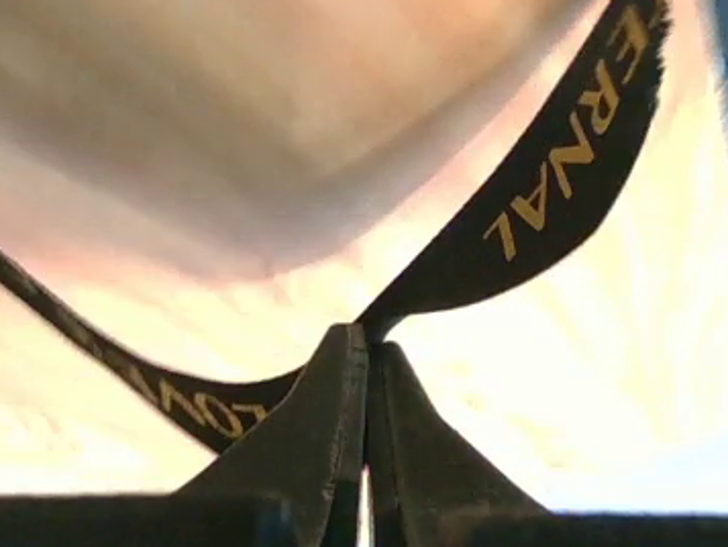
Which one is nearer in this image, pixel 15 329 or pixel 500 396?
pixel 15 329

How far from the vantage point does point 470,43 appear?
124 mm

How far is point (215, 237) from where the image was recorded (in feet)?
0.506

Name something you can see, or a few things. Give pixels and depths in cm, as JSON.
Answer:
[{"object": "lettered ribbon", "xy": [553, 174], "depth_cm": 13.8}]

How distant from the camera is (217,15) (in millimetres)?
108

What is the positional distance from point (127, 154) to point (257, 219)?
3.0cm

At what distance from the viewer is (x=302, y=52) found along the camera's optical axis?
0.117m

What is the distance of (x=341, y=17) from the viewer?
0.113 metres

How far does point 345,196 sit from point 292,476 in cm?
7.8

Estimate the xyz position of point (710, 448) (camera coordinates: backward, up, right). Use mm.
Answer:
(-406, -79, 159)

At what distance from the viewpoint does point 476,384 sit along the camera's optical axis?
0.259 meters

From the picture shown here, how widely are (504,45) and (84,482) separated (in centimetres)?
18.2

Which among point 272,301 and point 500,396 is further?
point 500,396

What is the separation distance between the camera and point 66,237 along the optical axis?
14.3 cm

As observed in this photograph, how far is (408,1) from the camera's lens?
114 millimetres

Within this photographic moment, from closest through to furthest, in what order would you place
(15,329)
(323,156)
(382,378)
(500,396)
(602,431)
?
1. (382,378)
2. (323,156)
3. (15,329)
4. (500,396)
5. (602,431)

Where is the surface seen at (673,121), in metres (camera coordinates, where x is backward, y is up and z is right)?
(-0.155, 0.027, 0.055)

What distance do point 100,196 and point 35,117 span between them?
21 millimetres
